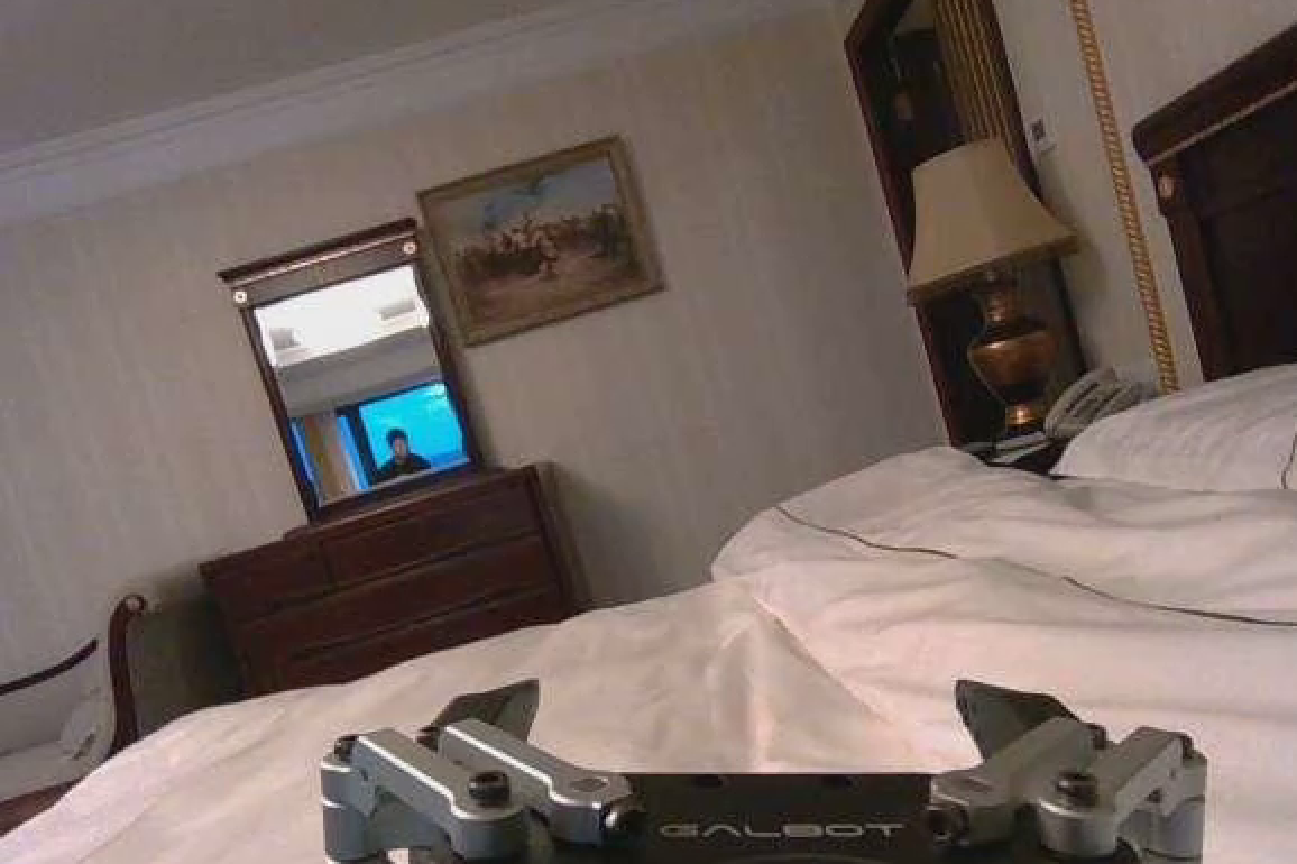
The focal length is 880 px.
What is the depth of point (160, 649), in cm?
280.1
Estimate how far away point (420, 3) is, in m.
2.980
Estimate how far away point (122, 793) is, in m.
1.114
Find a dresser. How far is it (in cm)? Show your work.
Location: (452, 566)
Edges: (227, 629), (557, 534)
Span in the image = sqrt((557 - 227)^2 + (629 - 534)^2) = 343 px
Physical span ≈ 113.3 cm
Distance from the camera = focal length * physical span / span in the image = 880 * 113.3 / 343 = 290.7 cm
